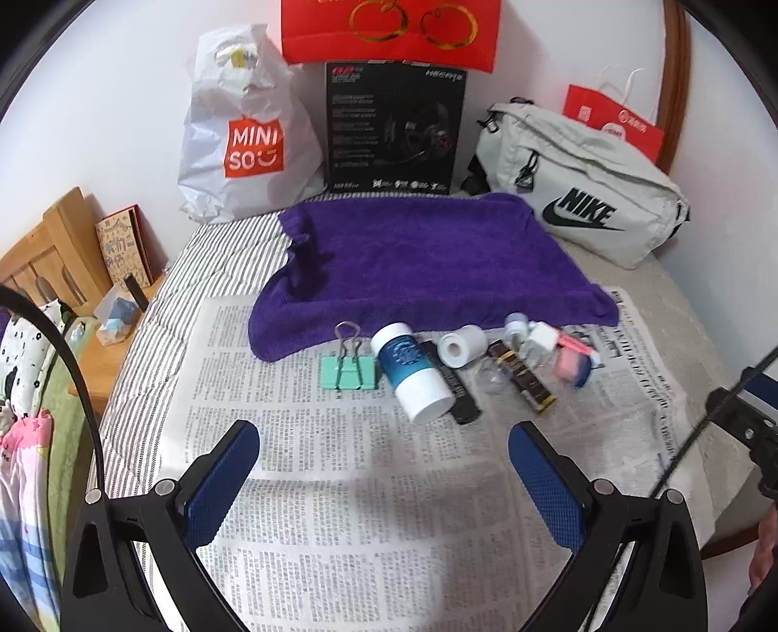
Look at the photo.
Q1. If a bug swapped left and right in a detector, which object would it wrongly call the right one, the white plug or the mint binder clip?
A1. The mint binder clip

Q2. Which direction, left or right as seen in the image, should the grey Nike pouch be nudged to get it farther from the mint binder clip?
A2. Right

